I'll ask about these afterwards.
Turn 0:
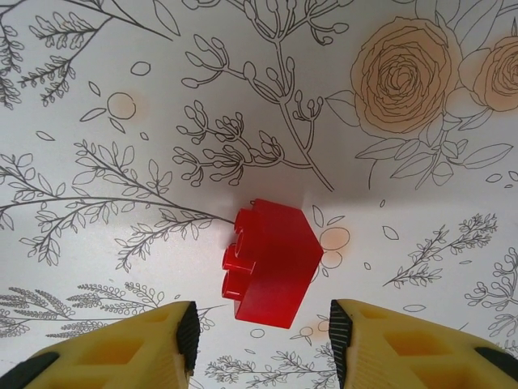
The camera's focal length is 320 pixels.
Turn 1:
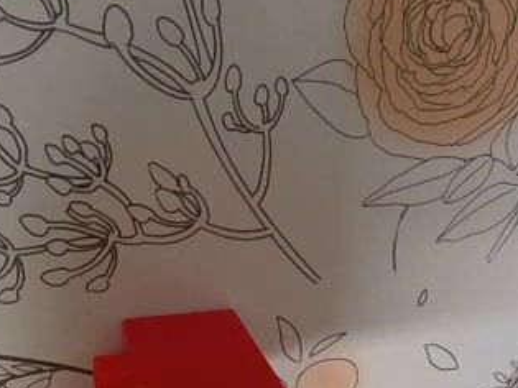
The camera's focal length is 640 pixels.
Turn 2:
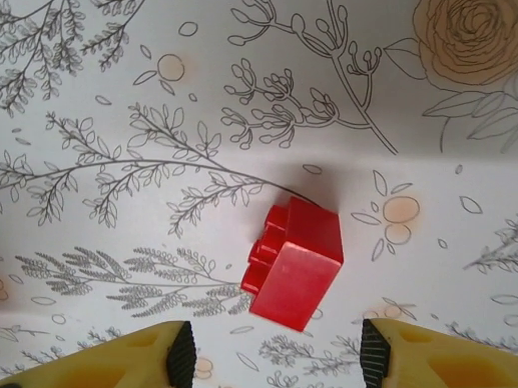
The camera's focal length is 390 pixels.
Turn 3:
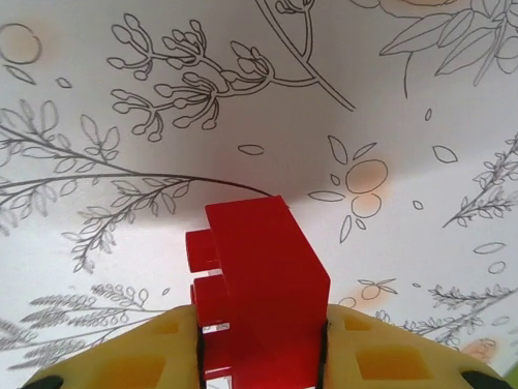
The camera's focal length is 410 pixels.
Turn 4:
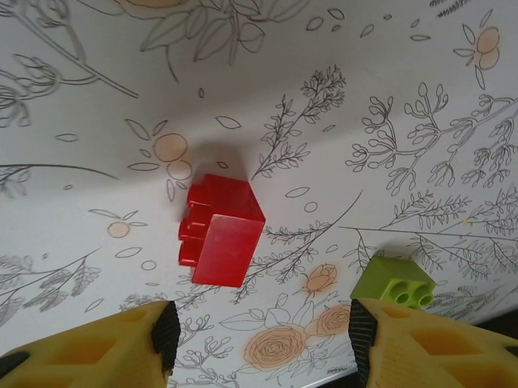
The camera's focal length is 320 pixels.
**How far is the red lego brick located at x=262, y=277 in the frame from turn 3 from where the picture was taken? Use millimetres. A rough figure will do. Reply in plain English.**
Maybe 80 mm.

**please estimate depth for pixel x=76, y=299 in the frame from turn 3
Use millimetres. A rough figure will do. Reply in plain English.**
About 123 mm from the camera.

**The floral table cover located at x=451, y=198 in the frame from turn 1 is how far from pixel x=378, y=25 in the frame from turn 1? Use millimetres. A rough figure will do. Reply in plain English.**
Close to 34 mm.

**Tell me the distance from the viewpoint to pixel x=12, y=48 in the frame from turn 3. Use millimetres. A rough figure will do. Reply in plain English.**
86 mm from the camera.

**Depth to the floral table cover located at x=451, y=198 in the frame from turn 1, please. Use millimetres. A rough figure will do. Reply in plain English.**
That's 118 mm.

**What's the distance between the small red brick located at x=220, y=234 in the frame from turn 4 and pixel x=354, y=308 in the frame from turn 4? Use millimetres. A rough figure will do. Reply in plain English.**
Close to 48 mm.

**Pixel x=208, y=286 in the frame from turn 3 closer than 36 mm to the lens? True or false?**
false

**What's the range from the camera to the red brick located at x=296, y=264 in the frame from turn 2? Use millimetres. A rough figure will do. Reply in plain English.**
117 mm, roughly.

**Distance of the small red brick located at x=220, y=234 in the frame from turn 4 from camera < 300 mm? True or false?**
true

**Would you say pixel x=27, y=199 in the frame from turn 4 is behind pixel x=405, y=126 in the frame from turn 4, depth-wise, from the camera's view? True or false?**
false

